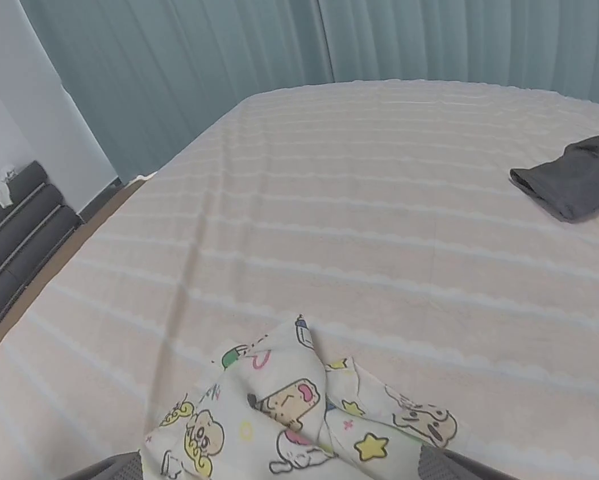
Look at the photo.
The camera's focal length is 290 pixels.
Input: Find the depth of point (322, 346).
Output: 283 mm
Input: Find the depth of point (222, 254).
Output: 429 mm
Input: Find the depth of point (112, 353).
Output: 319 mm
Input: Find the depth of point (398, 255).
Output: 363 mm
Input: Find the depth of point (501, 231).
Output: 364 mm
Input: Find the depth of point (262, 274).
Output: 379 mm
